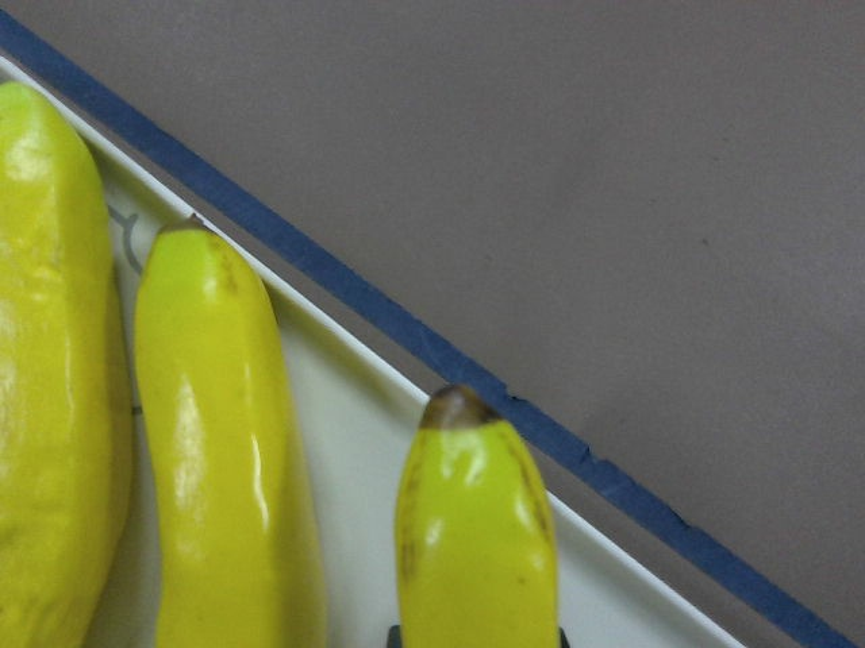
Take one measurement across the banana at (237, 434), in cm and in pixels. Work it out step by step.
Physical size ≈ 3.6 cm
Edges: (149, 442), (299, 430)
Size in the image = √((299 − 149)² + (442 − 430)²) = 150 px
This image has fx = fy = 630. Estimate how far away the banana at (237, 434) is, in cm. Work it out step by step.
Distance from the camera = focal length × physical size ÷ size in the image = 630 × 3.6 ÷ 150 = 15.1 cm
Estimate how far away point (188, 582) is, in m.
0.15
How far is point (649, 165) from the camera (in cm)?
20.5
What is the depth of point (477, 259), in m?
0.20
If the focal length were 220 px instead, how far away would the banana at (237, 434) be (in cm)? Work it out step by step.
Distance from the camera = focal length × physical size ÷ size in the image = 220 × 3.6 ÷ 150 = 5.3 cm
